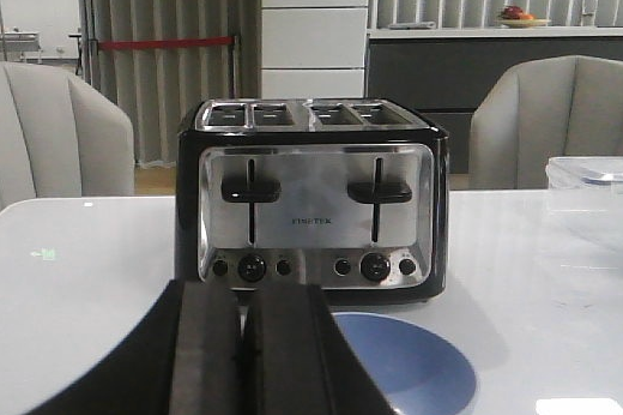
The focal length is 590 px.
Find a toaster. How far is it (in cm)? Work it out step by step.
Position in the image: (307, 191)
Edge pixels: (176, 201), (447, 201)
Span in pixels = 447 - 176 = 271 px
True span: about 24.7 cm
Distance = focal length * true span / span in pixels = 590 * 24.7 / 271 = 53.8 cm
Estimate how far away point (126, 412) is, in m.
0.075
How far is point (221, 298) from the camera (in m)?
0.113
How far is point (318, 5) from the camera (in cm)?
326.4
